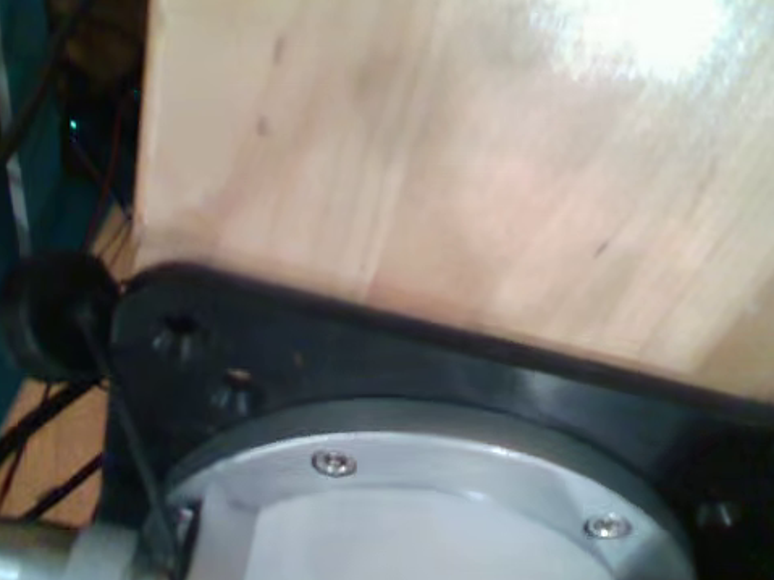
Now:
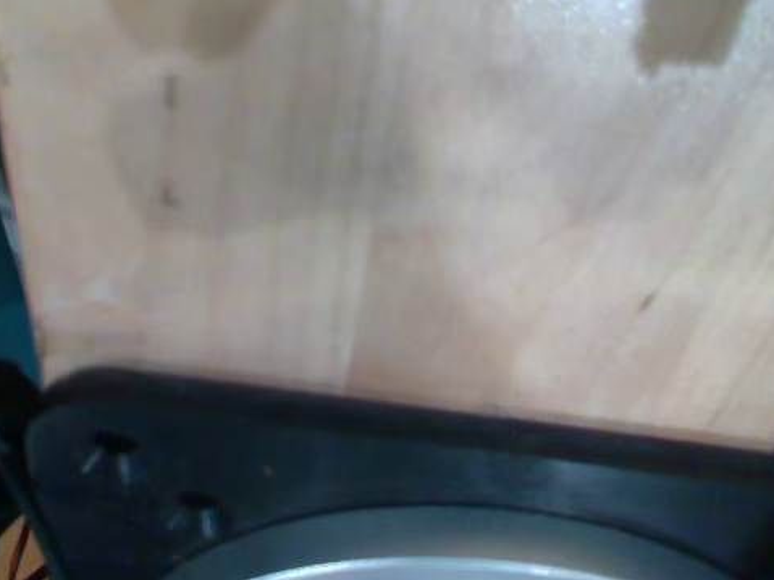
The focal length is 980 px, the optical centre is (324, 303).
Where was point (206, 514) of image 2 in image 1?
[242, 395]
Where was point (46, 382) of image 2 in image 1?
[135, 269]
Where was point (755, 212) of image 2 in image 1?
[685, 185]
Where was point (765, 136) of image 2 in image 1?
[695, 128]
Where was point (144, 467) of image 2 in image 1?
[202, 348]
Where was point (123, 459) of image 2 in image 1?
[186, 339]
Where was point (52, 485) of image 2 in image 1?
[126, 354]
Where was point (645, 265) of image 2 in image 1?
[603, 219]
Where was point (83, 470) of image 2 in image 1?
[153, 345]
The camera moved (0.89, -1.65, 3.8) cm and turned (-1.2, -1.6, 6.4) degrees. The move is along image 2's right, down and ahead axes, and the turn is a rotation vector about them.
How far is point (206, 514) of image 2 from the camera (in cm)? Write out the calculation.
In image 1: (242, 395)
Lens distortion: small
With the camera's turn undone = (242, 395) rotated by (1.2, 1.6, -6.4) degrees = (279, 381)
Disparity in y = 381 - 514 = -133 px
Pixels from centre = 381 - 303 = 78 px
Depth = (focal length * move down - pixels from centre * move ahead) / disparity = (980 * (-1.65) - 78 * 3.8) / (-133) = (-1617 - 296.4) / (-133) = -1913.4 / (-133) = 14.4 cm
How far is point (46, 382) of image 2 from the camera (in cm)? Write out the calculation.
In image 1: (135, 269)
Lens distortion: small
With the camera's turn undone = (135, 269) rotated by (1.2, 1.6, -6.4) degrees = (159, 268)
Disparity in y = 268 - 382 = -114 px
Pixels from centre = 268 - 303 = -35 px
Depth = (focal length * move down - pixels from centre * move ahead) / disparity = (980 * (-1.65) - (-35) * 3.8) / (-114) = (-1617 - (-133)) / (-114) = -1484 / (-114) = 13.0 cm
